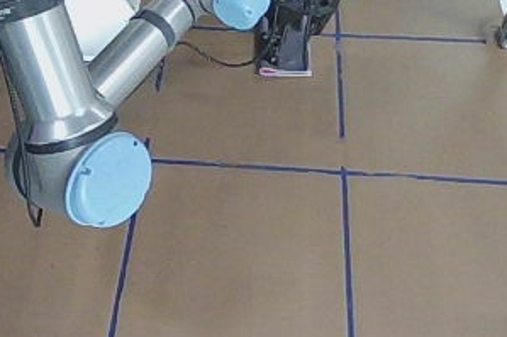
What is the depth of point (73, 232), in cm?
115.7
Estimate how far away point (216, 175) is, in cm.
123.0
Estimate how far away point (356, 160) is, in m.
1.254
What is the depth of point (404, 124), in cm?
130.7
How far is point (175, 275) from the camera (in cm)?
111.0
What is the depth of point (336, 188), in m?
1.216
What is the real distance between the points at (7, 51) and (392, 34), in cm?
102.6
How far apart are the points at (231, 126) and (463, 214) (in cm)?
48.8
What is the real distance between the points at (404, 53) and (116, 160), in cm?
91.9
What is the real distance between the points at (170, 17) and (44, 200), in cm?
36.5
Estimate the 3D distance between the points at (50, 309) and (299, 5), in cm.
67.0
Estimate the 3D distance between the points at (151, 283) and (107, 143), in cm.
44.6
